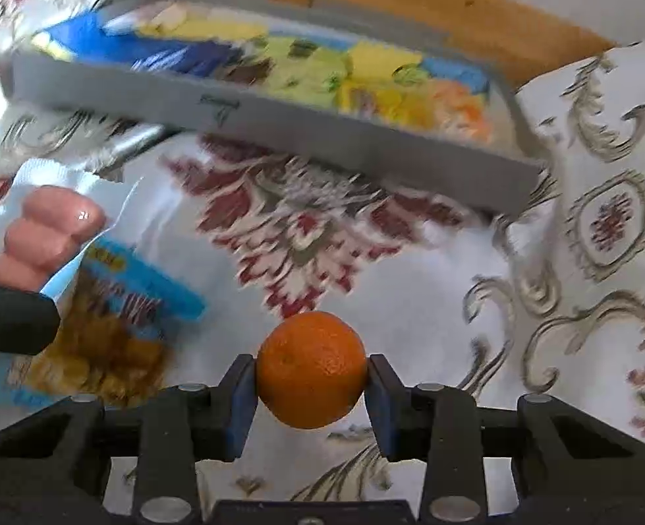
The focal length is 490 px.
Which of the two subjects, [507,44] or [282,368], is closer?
[282,368]

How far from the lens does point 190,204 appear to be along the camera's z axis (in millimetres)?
244

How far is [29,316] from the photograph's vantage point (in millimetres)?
117

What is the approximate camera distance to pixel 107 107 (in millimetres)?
278

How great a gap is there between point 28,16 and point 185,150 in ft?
0.72

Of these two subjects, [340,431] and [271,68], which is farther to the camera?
[271,68]

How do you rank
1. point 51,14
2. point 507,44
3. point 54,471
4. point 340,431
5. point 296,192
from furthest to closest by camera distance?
point 507,44 > point 51,14 > point 296,192 > point 340,431 > point 54,471

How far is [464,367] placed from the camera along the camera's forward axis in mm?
207

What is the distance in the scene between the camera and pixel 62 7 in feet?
1.11

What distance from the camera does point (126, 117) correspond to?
0.28 metres

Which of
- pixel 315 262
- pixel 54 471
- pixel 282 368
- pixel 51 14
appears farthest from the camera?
pixel 51 14

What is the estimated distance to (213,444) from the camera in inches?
3.56

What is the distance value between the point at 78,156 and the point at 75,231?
13.4cm

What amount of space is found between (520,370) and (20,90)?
13.91 inches

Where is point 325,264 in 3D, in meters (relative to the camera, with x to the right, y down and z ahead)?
(0.001, 0.001, 0.221)

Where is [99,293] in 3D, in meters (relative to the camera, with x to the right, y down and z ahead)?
(-0.099, 0.014, 0.204)

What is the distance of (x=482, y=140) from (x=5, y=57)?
13.61 inches

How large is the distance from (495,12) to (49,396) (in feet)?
1.55

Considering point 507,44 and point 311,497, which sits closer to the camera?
point 311,497

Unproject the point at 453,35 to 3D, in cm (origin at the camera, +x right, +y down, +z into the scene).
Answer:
(12.9, -22.1, 43.4)

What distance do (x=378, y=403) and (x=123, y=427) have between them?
6.0 centimetres

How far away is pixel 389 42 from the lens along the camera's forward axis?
448mm

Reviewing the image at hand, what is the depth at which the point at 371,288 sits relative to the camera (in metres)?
0.21
